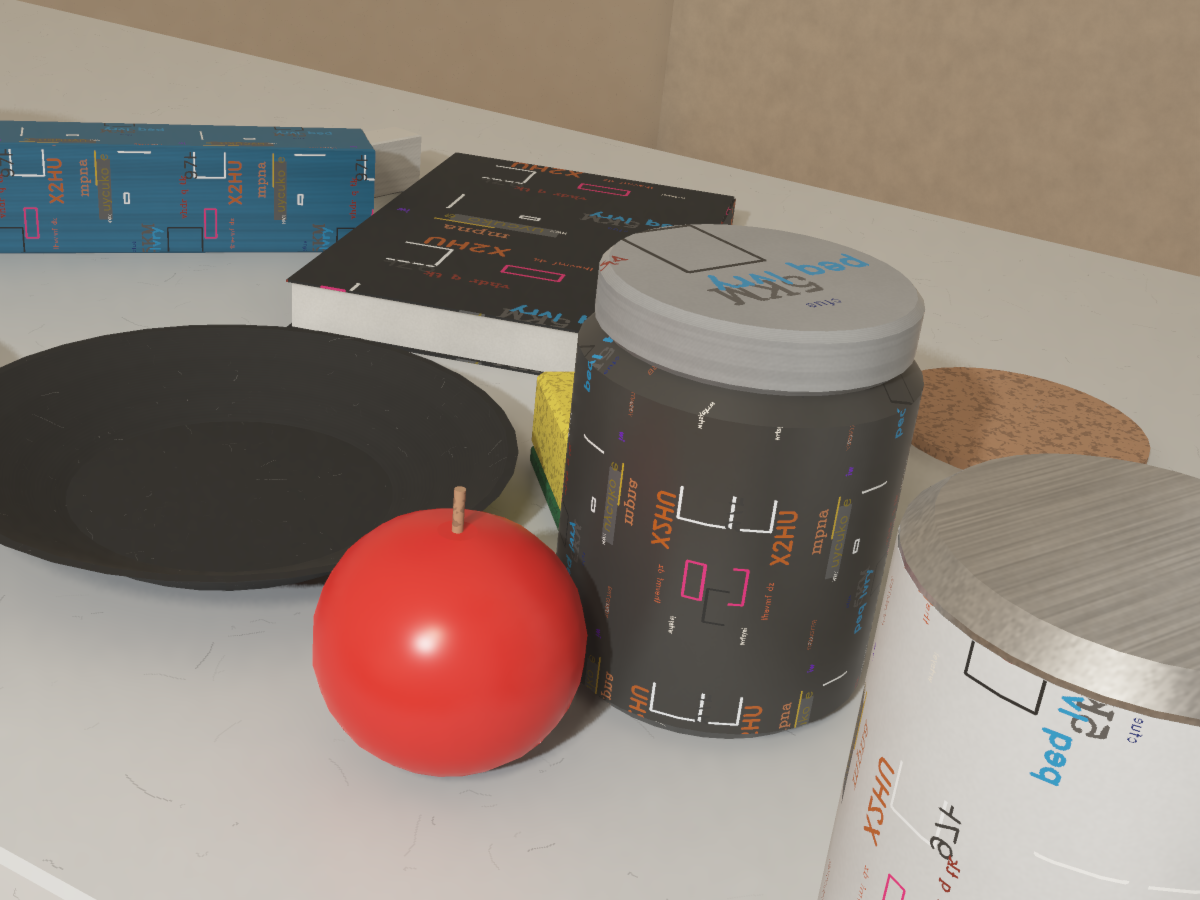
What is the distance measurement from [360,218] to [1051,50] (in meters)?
3.037

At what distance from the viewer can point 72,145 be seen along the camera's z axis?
58.1cm

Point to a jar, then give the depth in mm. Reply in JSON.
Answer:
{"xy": [736, 472], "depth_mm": 311}

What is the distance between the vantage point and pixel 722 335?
0.302 metres

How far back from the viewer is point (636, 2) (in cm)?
397.6

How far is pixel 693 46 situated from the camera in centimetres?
406.9

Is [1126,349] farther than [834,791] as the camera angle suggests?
Yes

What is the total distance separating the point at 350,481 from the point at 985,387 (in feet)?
0.839

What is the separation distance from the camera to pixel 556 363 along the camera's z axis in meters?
0.534

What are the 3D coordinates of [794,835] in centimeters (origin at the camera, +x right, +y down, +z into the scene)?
(4.3, 8.5, 32.0)

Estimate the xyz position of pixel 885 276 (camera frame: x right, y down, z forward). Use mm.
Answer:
(67, -41, 340)

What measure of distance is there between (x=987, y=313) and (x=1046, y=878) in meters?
0.495

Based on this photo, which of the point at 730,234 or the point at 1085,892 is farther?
the point at 730,234

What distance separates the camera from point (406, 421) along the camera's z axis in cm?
46.2

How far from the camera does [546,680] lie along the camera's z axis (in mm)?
305

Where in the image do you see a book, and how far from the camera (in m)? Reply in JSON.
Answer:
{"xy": [487, 261], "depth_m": 0.582}

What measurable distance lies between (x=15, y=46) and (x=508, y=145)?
13.59 inches

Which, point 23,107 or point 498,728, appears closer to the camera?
point 498,728

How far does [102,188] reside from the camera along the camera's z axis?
592 millimetres
